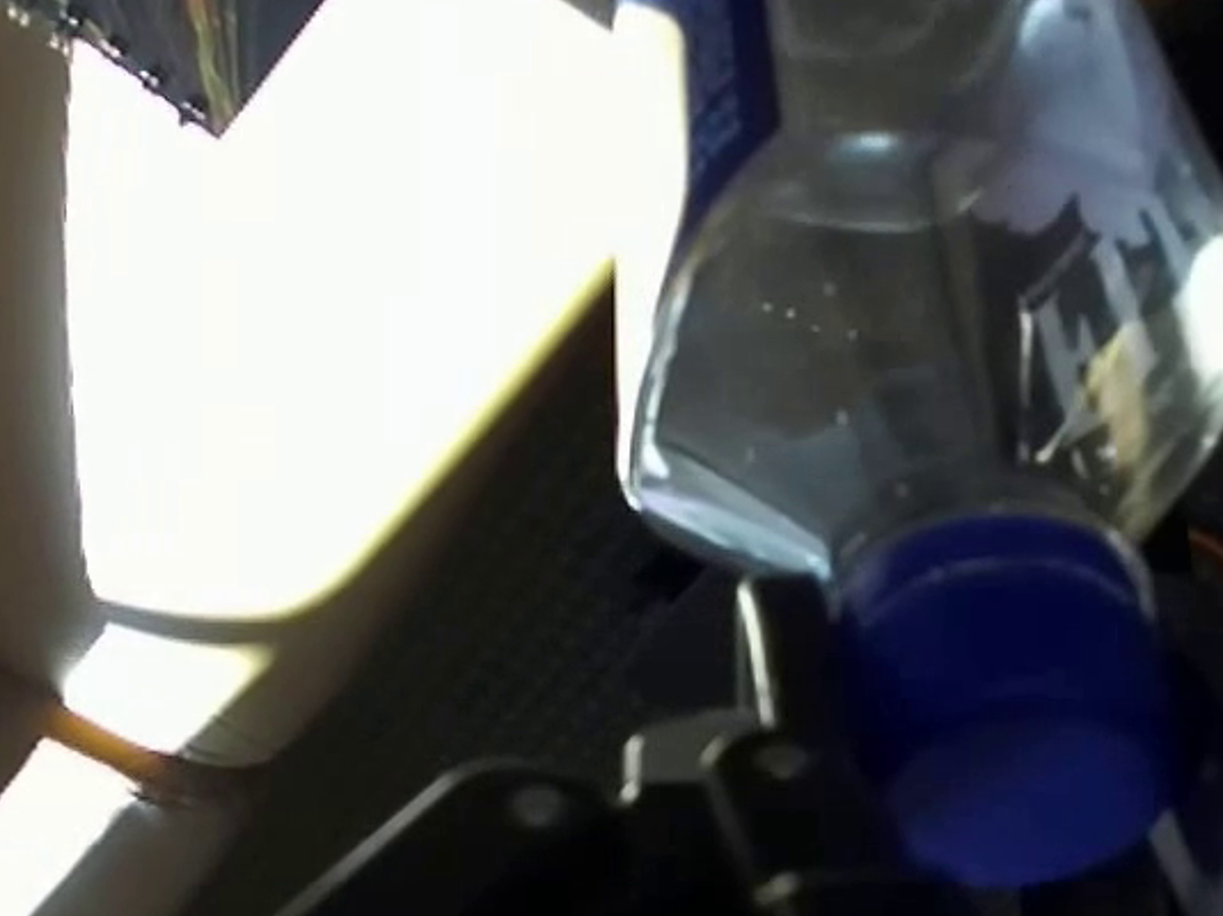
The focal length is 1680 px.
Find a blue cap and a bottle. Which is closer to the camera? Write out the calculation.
Blue cap: at (999, 633), depth ≈ 15.0 cm
Bottle: at (947, 301), depth ≈ 17.7 cm
Comparison: 15.0 < 17.7
Closer to the camera: blue cap
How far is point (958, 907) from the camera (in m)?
0.101
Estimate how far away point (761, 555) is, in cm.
18.9
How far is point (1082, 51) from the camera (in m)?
0.189
